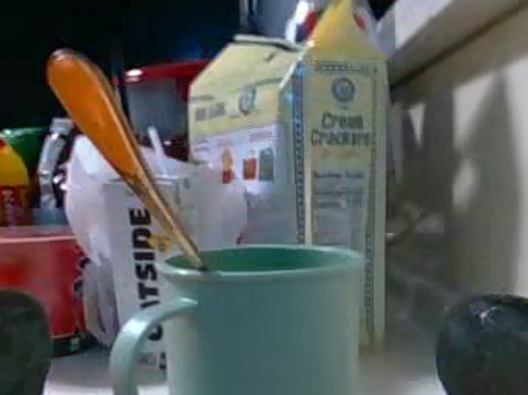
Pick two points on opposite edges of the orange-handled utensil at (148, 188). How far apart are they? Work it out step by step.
Actual size ≈ 8.6 cm
Edges: (57, 51), (201, 267)
Apparent size = √((201 − 57)² + (267 − 51)²) = 260 px
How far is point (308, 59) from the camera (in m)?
0.360
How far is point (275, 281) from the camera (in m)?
0.212
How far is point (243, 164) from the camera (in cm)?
40.7
